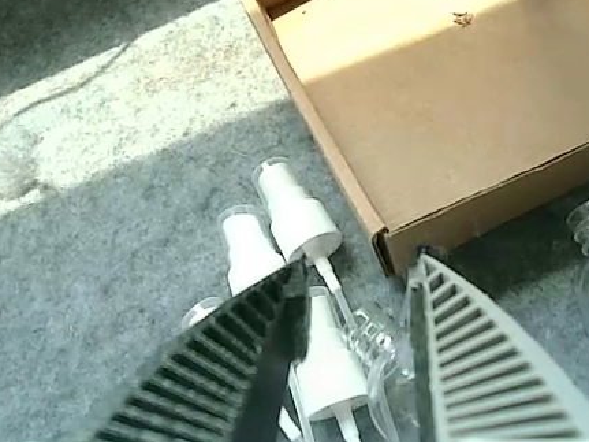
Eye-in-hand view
Query: Give an estimate of the distance between the spot at pixel column 49, row 171 and the cardboard box at column 309, row 119. Give it in centimetres. No need to be exact. Spell it out.
Result: fourteen centimetres
Query: Guess how far the cardboard box at column 309, row 119 is from the lens. Give it in centimetres. No need to be exact. Spell it out.
Result: twenty-one centimetres
Query: Which sits in front relative to the camera, the spot at pixel column 79, row 381 or the spot at pixel column 425, row 308?
Result: the spot at pixel column 425, row 308
